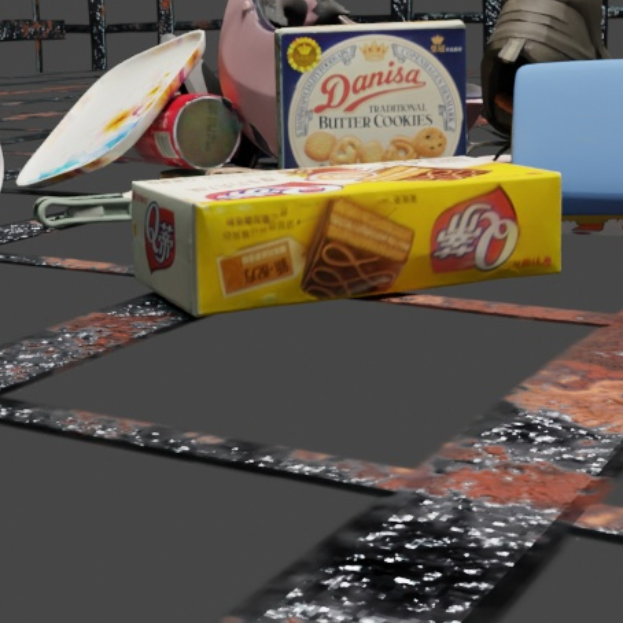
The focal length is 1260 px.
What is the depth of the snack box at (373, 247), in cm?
73.2
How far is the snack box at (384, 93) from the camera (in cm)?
97.5
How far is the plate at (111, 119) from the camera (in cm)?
117.2
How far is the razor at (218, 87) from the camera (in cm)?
123.6
